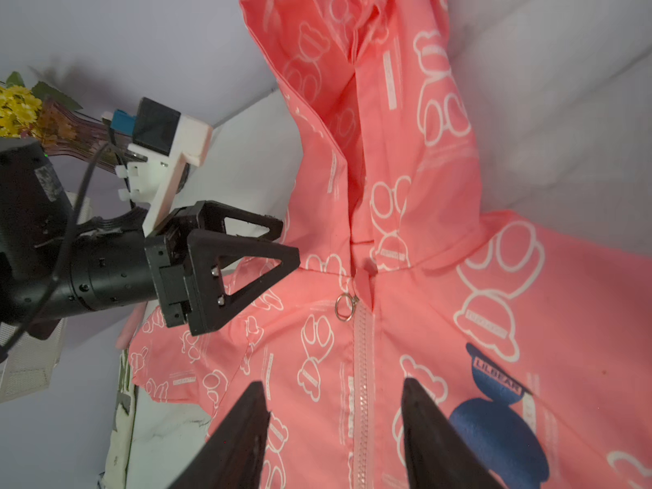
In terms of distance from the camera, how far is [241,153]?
1.387 feet

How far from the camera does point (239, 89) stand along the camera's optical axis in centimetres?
44.9

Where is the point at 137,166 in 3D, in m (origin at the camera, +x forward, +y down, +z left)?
(0.200, -0.053, 0.136)

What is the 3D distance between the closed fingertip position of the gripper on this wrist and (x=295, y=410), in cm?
17.6

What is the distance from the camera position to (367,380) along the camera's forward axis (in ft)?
0.703

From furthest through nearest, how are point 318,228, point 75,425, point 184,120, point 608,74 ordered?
point 75,425
point 318,228
point 184,120
point 608,74

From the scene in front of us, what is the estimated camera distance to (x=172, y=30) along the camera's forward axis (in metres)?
0.357

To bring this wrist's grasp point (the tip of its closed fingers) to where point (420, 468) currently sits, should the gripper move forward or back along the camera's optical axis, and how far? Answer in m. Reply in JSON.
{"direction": "back", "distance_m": 0.023}

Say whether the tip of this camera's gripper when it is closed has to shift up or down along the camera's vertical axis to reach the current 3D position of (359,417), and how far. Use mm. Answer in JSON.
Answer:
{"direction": "down", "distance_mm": 75}

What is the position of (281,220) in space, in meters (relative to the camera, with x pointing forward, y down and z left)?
(0.324, -0.027, 0.052)

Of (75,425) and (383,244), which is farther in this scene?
(75,425)

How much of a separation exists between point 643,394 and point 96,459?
894 millimetres

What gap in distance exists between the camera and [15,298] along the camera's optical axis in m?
0.197

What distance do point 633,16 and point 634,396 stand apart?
18.3cm

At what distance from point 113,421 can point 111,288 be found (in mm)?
573

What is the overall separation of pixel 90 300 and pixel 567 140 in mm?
336

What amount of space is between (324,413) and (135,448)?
1.642 ft

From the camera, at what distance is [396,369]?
20.1 cm

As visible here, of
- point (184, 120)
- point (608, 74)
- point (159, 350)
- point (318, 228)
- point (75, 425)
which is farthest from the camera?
point (75, 425)

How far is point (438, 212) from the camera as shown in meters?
0.184

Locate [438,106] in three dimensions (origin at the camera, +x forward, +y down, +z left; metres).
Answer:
(0.181, -0.085, -0.075)

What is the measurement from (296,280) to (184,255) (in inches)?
3.98

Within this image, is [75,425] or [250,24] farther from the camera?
[75,425]

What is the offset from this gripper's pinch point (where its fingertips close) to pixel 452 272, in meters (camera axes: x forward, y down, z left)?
(0.079, -0.033, -0.079)

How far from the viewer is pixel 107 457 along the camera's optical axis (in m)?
0.581

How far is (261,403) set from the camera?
0.085 meters

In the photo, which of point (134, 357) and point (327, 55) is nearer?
point (327, 55)
